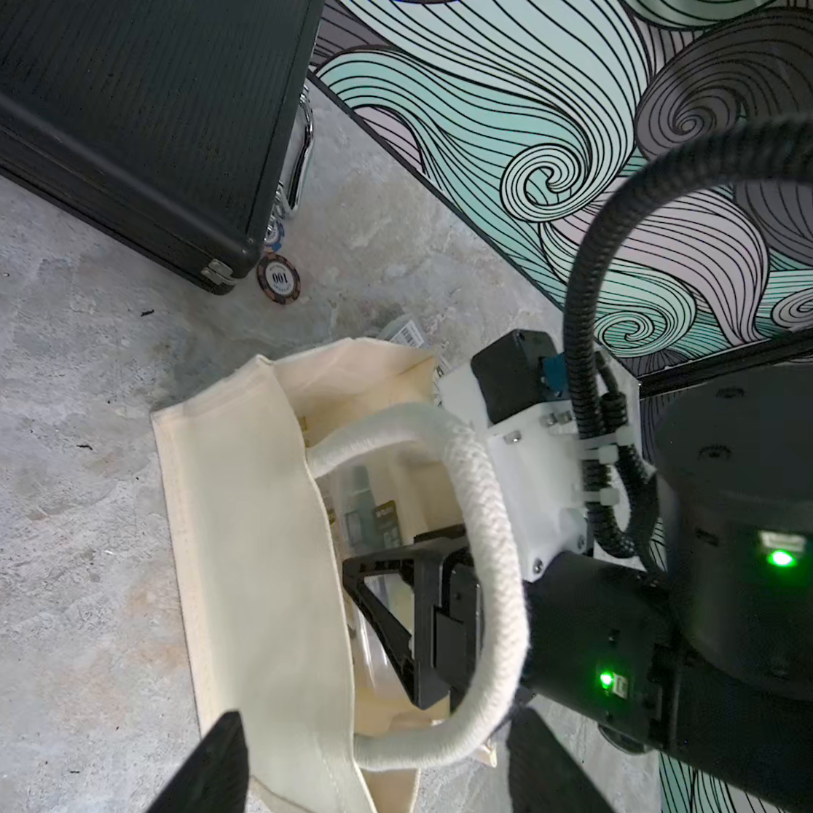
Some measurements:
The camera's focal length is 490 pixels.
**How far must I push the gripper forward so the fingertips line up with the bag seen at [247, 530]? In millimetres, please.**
159 millimetres

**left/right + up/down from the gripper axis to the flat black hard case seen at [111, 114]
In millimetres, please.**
left by 158 millimetres; up by 122 millimetres

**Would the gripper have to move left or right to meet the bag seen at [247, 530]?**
left

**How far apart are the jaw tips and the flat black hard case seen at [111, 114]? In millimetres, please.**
344 millimetres

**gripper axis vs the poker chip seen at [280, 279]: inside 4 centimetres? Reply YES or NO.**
NO

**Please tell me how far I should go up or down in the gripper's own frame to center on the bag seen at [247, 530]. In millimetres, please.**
down by 74 millimetres

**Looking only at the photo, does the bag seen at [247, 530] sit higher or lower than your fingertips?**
higher

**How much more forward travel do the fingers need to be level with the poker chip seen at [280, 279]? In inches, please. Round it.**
15 inches

